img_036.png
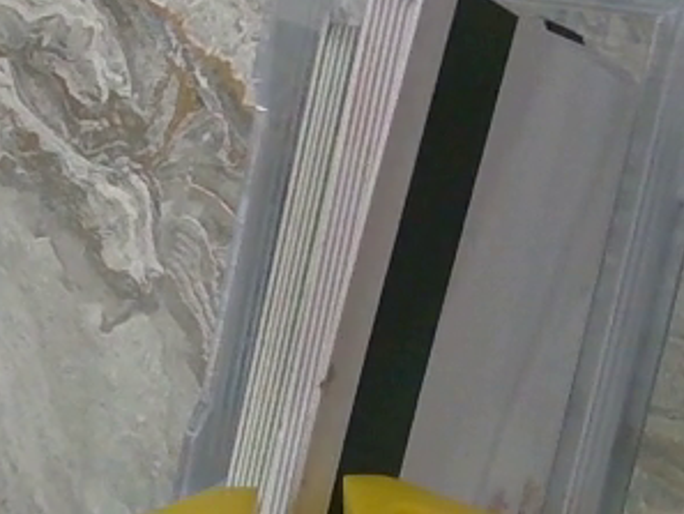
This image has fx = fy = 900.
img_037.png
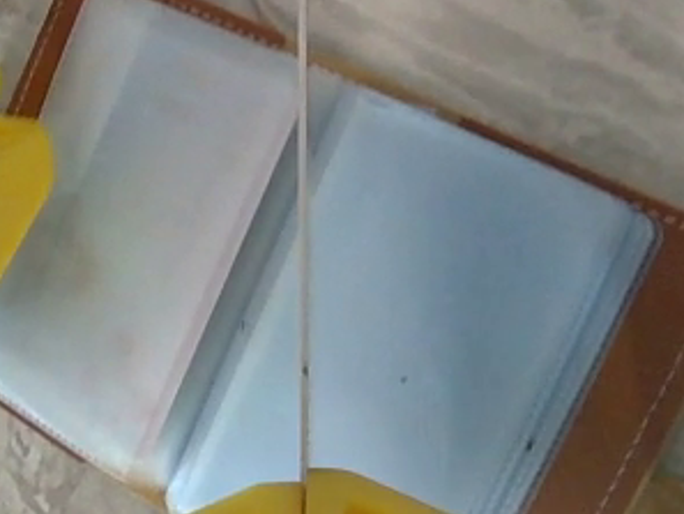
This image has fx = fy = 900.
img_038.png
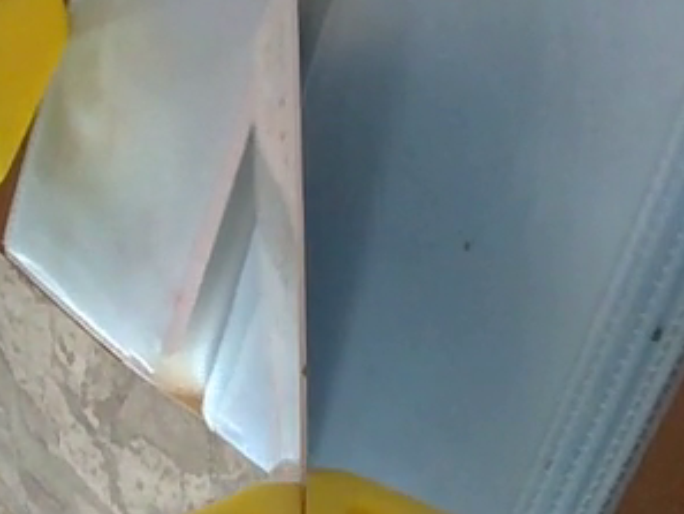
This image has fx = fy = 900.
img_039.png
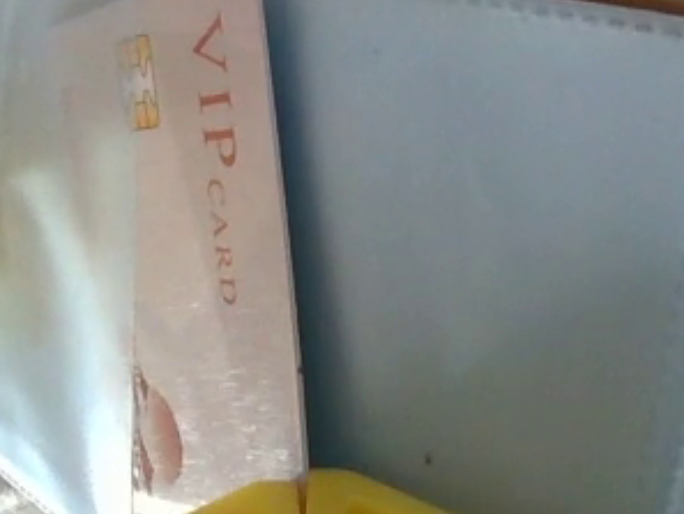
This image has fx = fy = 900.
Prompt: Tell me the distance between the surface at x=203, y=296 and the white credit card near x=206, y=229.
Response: approx. 0.008 m

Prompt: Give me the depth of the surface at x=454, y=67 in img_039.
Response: approx. 0.087 m

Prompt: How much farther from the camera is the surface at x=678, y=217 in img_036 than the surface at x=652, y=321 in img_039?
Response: 0.068 m

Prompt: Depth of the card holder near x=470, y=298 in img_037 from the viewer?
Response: approx. 0.159 m

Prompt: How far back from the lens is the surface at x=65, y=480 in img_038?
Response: approx. 0.194 m

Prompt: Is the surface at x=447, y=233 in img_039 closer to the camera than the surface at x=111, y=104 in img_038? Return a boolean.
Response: true

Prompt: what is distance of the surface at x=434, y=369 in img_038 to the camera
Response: approx. 0.118 m

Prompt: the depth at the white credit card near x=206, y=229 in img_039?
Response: approx. 0.105 m

